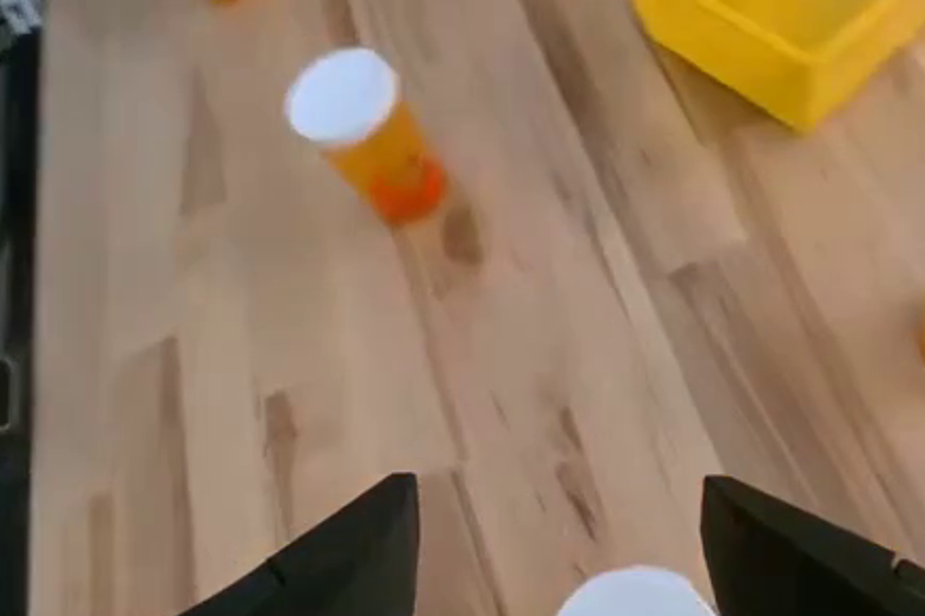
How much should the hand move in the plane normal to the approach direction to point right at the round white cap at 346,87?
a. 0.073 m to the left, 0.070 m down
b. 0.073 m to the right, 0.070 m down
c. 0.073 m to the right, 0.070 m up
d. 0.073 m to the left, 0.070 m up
d

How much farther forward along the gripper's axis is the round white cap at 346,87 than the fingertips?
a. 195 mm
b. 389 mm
a

